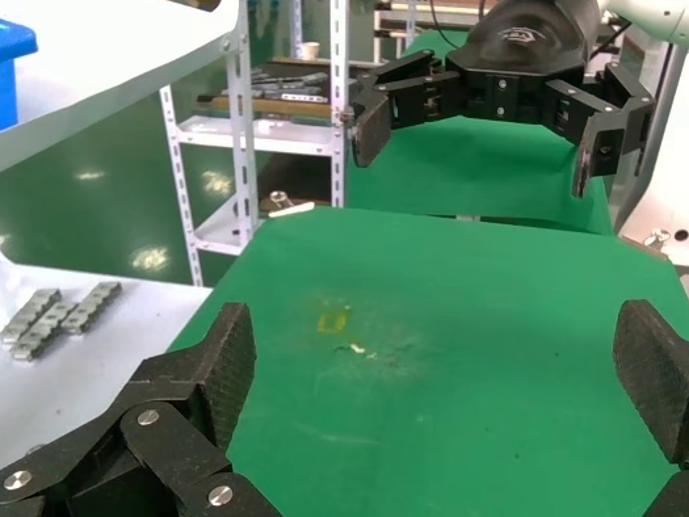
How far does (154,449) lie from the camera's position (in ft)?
0.329

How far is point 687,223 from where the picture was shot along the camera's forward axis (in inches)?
69.54

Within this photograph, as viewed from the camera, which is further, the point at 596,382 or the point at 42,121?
the point at 596,382

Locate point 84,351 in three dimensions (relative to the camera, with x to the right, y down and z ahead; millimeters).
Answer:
(-362, 131, 825)

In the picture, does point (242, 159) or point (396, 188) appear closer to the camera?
point (242, 159)

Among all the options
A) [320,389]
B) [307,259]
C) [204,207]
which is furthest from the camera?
[204,207]

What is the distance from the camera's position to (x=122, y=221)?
276.3cm

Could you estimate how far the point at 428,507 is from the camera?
0.458 metres

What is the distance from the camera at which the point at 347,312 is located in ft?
2.262

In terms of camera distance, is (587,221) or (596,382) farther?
(587,221)

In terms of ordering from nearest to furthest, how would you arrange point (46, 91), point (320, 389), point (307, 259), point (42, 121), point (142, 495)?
point (142, 495)
point (42, 121)
point (46, 91)
point (320, 389)
point (307, 259)

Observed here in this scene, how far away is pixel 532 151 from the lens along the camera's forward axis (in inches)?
54.06

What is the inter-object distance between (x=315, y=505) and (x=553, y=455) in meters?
0.218

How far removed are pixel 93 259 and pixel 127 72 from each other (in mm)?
2148

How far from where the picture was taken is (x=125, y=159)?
11.116ft

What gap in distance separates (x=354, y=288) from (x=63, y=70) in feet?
1.275

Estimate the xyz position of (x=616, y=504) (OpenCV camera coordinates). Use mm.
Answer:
(229, 208, 454)

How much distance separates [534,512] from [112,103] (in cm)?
48.6

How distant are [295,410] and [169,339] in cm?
35.4

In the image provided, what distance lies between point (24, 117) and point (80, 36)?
0.258m

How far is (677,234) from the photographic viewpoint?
1.787m

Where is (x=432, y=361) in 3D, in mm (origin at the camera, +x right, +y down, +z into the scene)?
(96, 112, 613)

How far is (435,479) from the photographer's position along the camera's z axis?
0.480 metres
